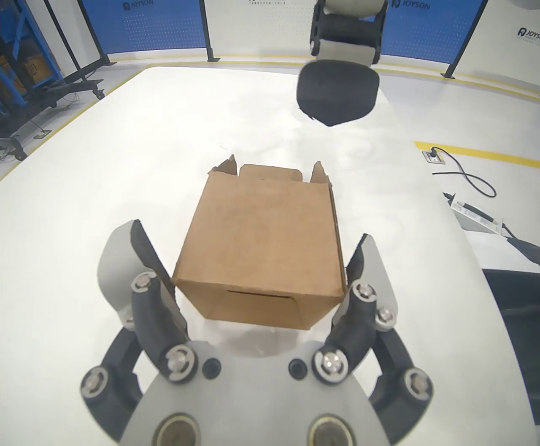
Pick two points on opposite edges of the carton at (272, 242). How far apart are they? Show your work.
True size ≈ 7.8 cm
Edge pixels: (185, 236), (341, 248)
Apparent size = √((341 − 185)² + (248 − 236)²) = 156 px
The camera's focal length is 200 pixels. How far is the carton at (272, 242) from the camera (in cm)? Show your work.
Depth = focal length × true size / apparent size = 200 × 7.8 / 156 = 10.0 cm
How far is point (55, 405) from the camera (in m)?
0.117
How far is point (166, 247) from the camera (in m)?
0.194
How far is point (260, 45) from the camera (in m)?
2.313
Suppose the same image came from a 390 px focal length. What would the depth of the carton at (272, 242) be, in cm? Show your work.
Depth = focal length × true size / apparent size = 390 × 7.8 / 156 = 19.5 cm
